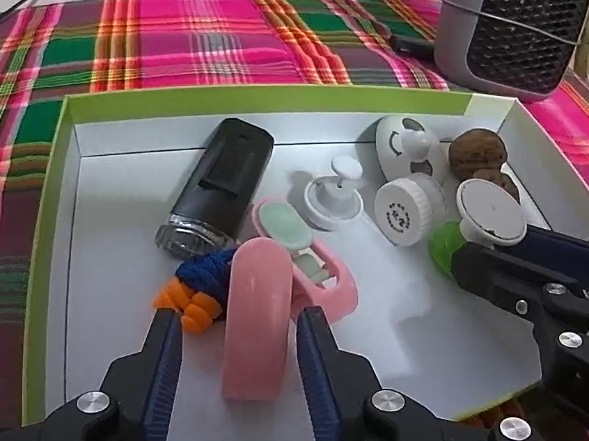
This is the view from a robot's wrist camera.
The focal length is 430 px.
the pink case at (255, 348) grip opening (metres)	0.018
depth at the white cap at (402, 210) (metres)	0.160
